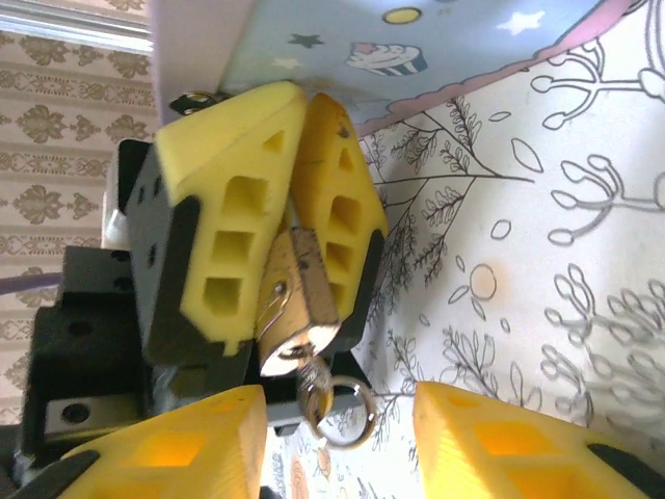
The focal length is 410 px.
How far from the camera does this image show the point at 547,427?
6.8cm

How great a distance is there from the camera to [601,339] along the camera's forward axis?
0.233 feet

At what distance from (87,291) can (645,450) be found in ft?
0.447

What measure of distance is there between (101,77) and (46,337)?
0.803 metres

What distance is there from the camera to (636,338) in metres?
0.065

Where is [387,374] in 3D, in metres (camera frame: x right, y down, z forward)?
(0.018, 0.044, 0.142)

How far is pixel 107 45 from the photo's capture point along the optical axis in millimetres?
737

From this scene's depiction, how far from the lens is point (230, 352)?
0.326 ft

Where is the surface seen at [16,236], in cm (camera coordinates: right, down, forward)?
(-53.8, -2.1, 67.4)

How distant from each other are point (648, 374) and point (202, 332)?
0.284 ft

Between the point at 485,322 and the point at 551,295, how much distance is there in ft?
0.066

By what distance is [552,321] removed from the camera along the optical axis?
0.080 meters

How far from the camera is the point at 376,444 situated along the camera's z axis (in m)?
0.149

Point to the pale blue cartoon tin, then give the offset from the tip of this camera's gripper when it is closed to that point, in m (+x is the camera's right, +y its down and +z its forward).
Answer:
(436,31), offset (0.018, -0.076, -0.018)

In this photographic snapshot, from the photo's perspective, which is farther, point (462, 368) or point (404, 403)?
point (404, 403)

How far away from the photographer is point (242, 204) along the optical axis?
3.70 inches

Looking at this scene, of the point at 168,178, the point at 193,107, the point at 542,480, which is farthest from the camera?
the point at 193,107
